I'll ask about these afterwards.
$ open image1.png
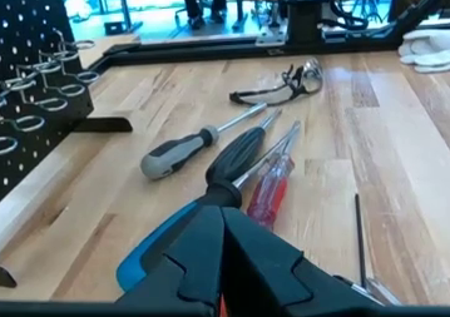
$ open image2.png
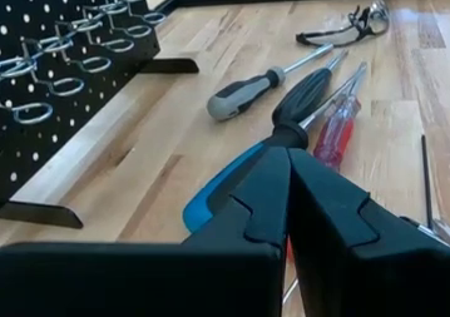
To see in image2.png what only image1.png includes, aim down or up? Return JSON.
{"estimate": "up"}
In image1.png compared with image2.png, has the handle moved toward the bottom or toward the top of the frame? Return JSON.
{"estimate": "toward the bottom"}
